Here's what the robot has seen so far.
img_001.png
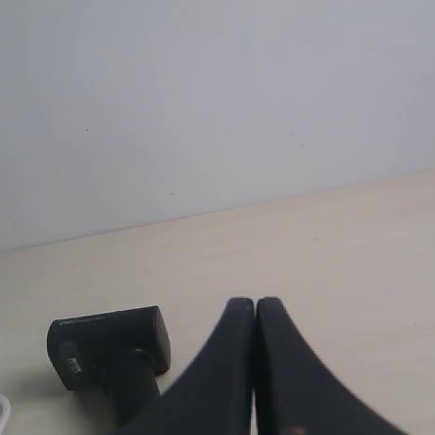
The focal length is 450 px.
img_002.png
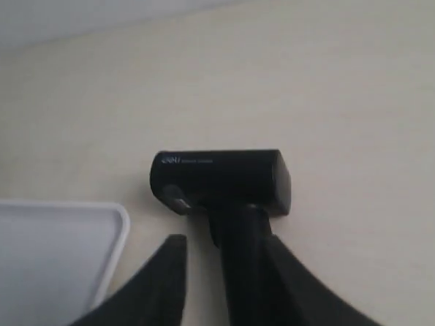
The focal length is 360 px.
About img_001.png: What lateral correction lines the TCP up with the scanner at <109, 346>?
left: 12.1 cm
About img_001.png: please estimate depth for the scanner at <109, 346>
~39.3 cm
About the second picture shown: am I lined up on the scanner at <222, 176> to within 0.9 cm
nope
